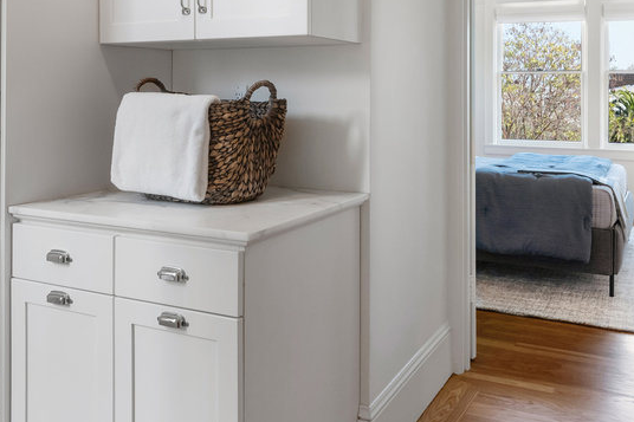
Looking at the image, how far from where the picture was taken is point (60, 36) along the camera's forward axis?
193 centimetres

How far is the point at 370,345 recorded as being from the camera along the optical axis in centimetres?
214

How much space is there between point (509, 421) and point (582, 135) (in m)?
4.34

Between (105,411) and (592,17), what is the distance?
5665 mm

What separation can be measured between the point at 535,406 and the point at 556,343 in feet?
2.16

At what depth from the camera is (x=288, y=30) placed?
68.4 inches

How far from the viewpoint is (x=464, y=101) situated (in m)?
2.74

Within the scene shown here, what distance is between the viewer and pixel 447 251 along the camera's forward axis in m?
2.82

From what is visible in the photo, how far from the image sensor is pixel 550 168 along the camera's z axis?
430 cm

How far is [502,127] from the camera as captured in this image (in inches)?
253

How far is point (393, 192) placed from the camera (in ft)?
7.39

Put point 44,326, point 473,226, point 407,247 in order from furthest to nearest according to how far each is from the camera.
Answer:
point 473,226, point 407,247, point 44,326

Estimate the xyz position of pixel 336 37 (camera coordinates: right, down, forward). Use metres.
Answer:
(0.06, -0.54, 1.86)

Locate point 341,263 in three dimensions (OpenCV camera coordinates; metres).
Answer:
(0.08, 0.15, 1.97)

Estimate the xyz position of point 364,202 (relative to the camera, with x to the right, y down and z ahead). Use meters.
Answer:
(0.16, -0.04, 2.06)

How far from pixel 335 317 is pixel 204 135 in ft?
2.24

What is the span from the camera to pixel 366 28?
78.4 inches

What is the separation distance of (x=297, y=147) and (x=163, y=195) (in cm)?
53

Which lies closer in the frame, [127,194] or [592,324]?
[127,194]

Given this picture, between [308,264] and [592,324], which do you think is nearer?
[308,264]

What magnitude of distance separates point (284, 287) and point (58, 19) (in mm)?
1091

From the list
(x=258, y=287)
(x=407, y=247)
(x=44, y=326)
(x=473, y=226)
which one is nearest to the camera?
(x=258, y=287)

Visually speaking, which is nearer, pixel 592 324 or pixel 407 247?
pixel 407 247
